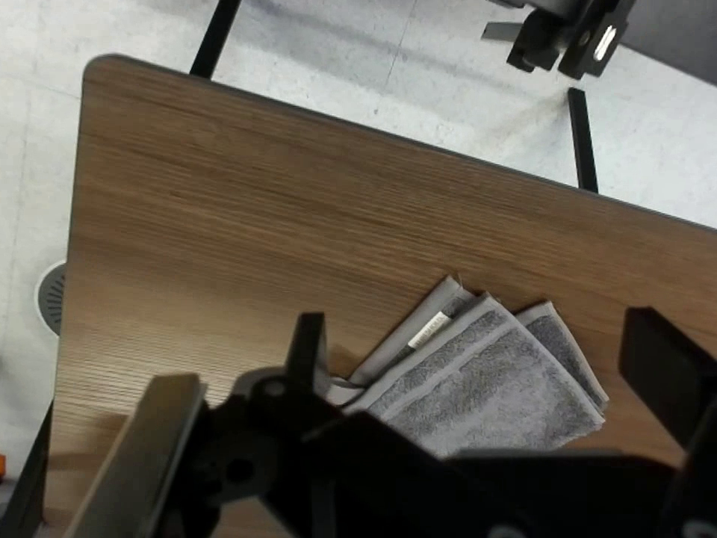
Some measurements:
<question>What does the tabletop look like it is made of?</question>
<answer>Wood, or a wood-grain laminate</answer>
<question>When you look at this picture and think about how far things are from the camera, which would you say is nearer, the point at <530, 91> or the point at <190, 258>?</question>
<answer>point at <190, 258></answer>
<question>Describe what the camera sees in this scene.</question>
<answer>The view looks down on a brown tabletop with a rounded corner and a folded grey cloth lying on it. Dark gripper parts cover much of the bottom of the picture. Beyond the table there is a pale floor, with some black equipment at the top right.</answer>
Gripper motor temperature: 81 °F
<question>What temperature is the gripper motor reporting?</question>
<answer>The gripper motor is reporting 81 °F.</answer>
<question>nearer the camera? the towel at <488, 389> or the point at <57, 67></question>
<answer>towel at <488, 389></answer>
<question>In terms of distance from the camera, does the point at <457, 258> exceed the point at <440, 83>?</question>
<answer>no</answer>
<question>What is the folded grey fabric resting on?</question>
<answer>The brown table</answer>
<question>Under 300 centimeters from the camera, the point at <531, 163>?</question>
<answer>yes</answer>
